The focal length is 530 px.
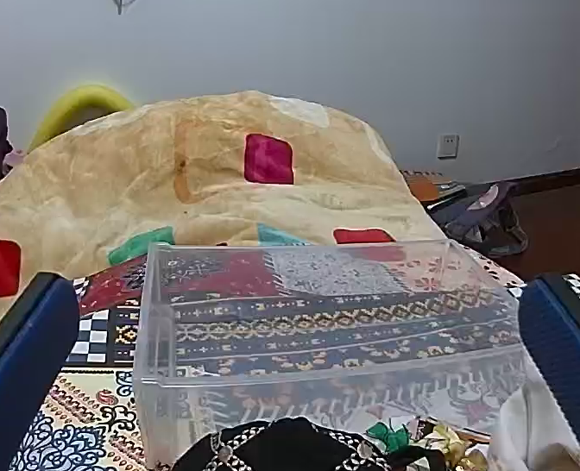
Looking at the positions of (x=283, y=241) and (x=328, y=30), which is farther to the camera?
(x=328, y=30)

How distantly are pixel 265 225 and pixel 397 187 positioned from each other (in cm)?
35.6

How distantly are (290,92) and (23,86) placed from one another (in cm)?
88.2

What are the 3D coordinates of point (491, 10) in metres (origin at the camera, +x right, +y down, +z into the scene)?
(0.772, -0.826, 1.774)

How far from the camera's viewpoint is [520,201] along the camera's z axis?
6.989 feet

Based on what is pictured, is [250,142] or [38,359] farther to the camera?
[250,142]

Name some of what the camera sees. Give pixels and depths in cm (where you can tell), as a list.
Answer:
- white sock [541, 457]: 26.3 cm
- patterned bedspread [93, 466]: 29.3 cm
- clear plastic box [330, 328]
- rolled beige blanket [204, 181]: 83.1 cm

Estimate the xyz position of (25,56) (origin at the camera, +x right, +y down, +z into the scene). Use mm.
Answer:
(-829, -519, 1431)

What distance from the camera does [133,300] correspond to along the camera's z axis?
463 mm

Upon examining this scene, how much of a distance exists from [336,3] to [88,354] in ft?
5.001

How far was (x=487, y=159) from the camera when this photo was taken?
6.796ft

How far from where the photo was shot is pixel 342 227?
787 mm

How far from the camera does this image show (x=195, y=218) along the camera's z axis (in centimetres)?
72.3

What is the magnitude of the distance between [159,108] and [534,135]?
1767mm

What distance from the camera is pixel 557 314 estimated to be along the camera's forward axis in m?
0.096

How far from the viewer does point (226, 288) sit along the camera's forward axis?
46.4cm

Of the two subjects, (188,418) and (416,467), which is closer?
(416,467)

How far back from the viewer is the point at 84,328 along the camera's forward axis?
0.421 meters
